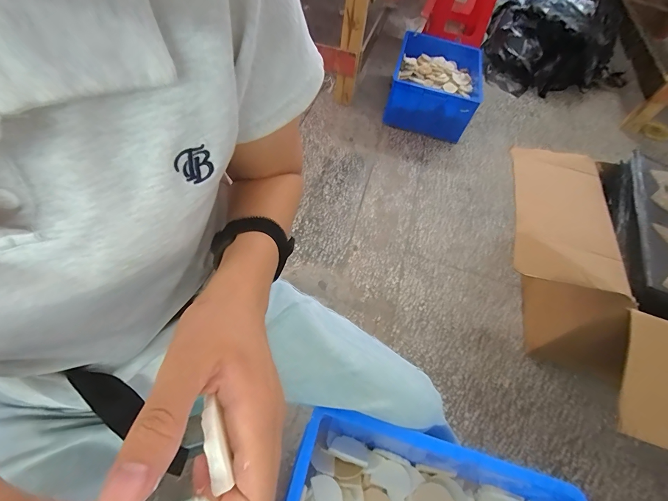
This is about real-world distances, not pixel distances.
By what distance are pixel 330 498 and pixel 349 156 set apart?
3.970 feet

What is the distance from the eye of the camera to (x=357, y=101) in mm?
1620

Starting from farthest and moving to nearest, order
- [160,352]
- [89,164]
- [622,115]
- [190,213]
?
[622,115] > [160,352] > [190,213] > [89,164]

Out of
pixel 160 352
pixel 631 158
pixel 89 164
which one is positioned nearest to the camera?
pixel 89 164

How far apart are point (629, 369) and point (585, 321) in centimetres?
15.9

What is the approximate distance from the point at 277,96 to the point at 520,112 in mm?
2029

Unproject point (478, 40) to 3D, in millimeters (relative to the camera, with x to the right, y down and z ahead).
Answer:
(866, -1263, 1957)

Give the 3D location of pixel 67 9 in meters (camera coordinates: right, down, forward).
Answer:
(-0.099, -0.089, 0.121)

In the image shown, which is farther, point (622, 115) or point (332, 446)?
point (622, 115)

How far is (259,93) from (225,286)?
0.12 m

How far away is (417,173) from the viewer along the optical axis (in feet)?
4.65

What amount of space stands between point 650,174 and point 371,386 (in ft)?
3.19

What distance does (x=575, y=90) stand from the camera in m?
1.90

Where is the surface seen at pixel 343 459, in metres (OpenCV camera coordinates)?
(0.017, 0.356, 0.555)

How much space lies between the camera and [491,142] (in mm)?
1544

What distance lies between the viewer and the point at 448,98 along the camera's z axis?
4.794 ft

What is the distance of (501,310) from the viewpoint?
108.9cm

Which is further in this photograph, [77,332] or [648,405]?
[648,405]

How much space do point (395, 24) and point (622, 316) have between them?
2.14m

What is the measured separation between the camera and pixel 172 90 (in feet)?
0.53

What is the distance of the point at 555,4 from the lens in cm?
181.6

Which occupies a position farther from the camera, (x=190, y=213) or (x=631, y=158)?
(x=631, y=158)

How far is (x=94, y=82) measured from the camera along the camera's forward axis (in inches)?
5.30
